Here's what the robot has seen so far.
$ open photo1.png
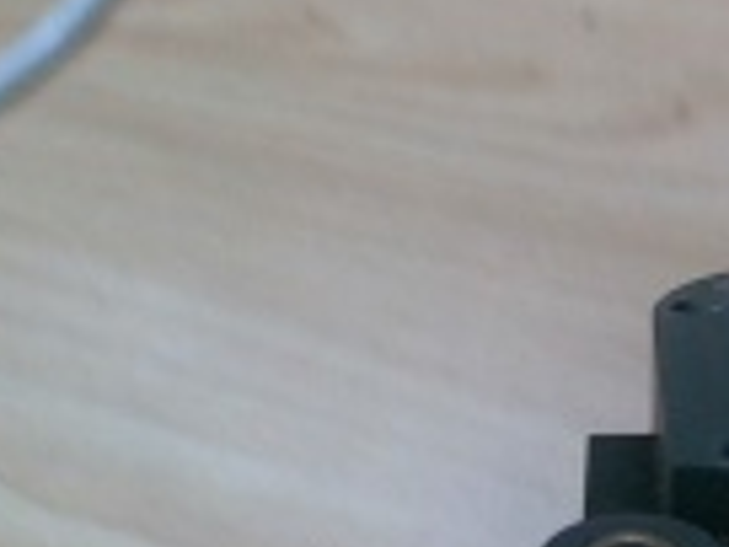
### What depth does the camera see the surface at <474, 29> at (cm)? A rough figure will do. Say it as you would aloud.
Twenty-five centimetres.

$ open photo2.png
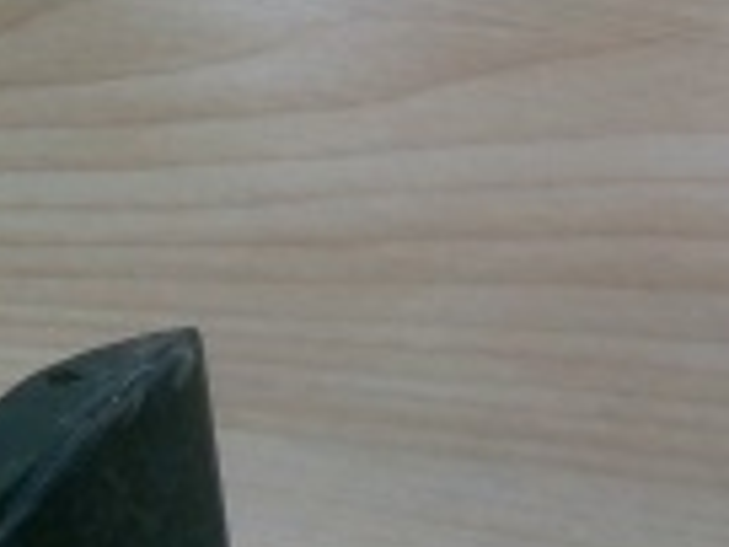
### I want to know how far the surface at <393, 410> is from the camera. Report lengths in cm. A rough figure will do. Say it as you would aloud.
Sixteen centimetres.

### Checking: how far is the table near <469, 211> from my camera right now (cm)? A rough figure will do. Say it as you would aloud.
Eighteen centimetres.

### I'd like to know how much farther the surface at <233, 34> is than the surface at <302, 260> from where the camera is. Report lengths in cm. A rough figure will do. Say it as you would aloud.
Four centimetres.

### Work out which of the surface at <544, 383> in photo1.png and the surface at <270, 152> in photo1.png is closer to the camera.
The surface at <544, 383> in photo1.png.

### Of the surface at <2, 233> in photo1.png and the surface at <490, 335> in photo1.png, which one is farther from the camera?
The surface at <2, 233> in photo1.png.

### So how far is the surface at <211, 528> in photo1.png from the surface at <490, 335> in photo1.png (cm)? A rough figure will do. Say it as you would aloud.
Six centimetres.

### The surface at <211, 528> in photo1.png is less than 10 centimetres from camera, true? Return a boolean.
False

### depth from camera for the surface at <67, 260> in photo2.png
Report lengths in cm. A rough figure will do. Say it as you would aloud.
Nineteen centimetres.

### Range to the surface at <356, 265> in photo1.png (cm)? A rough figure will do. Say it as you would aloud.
Twenty-three centimetres.

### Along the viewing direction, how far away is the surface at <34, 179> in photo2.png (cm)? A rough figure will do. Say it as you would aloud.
Twenty centimetres.

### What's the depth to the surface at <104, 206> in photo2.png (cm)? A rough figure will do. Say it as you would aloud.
Twenty centimetres.

